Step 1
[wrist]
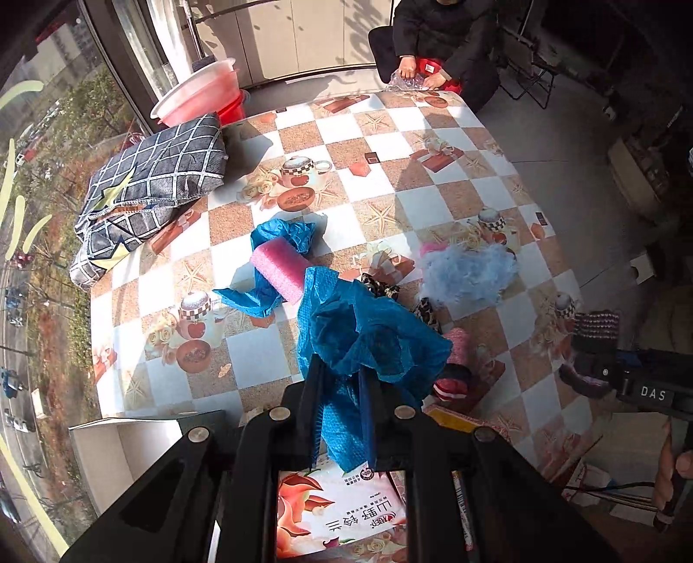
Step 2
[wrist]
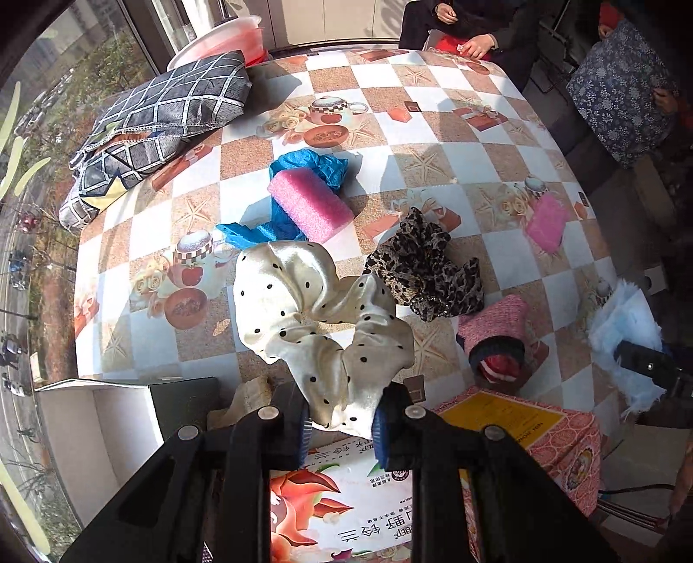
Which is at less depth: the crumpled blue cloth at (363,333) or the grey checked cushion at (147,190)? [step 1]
the crumpled blue cloth
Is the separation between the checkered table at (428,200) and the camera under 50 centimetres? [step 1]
yes
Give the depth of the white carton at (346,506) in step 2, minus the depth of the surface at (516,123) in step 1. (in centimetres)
-105.4 centimetres
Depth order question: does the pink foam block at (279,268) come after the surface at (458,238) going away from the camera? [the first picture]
no
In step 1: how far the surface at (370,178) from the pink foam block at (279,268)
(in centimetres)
19.5 centimetres
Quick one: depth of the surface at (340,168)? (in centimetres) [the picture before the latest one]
35.4 centimetres
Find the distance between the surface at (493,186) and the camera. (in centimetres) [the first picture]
34.8 centimetres
